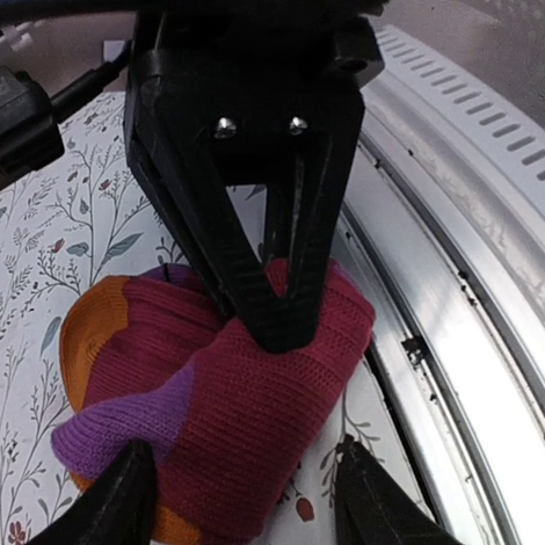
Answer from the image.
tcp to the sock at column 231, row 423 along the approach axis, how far Roughly 0.7 centimetres.
